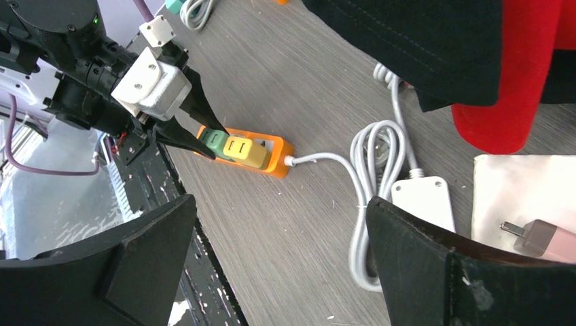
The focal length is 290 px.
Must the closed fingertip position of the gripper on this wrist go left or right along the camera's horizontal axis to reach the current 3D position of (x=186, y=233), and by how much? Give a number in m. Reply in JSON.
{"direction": "left", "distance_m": 0.043}

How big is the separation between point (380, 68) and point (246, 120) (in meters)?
0.209

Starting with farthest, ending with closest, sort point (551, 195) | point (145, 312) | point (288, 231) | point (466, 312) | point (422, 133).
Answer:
point (288, 231) → point (422, 133) → point (551, 195) → point (145, 312) → point (466, 312)

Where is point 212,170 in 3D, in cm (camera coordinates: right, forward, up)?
(-11.3, 46.2, -0.6)

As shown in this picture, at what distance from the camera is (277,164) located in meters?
0.372

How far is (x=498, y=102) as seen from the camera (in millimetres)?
160

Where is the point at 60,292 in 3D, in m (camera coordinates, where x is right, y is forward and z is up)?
(-0.047, 0.061, -0.027)

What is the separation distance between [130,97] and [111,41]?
0.324 ft

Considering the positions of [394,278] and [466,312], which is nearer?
[466,312]

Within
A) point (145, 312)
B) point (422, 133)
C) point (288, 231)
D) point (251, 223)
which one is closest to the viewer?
point (145, 312)

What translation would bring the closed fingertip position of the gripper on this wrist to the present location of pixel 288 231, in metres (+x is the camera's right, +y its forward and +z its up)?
(0.008, 0.220, -0.063)

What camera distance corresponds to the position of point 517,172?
0.260 metres

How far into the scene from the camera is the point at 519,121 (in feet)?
0.558

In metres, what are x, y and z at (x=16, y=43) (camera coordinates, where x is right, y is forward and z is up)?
(-0.243, 0.265, 0.112)

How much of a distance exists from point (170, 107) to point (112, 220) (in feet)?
1.279

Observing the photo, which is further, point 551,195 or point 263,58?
point 263,58

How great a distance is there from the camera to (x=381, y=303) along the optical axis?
296mm

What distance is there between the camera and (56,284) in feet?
0.197

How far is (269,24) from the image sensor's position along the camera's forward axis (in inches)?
19.56

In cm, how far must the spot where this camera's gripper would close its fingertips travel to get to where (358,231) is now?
20.0

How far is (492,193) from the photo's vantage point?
0.264 m

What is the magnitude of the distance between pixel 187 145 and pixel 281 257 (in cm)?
17.7

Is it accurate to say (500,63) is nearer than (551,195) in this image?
Yes

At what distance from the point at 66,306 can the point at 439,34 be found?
148 mm

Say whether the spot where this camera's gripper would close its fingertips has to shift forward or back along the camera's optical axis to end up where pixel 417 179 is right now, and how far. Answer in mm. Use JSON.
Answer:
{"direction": "forward", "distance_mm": 136}

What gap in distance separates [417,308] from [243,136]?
1.146 ft

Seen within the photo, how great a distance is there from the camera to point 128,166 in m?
0.564
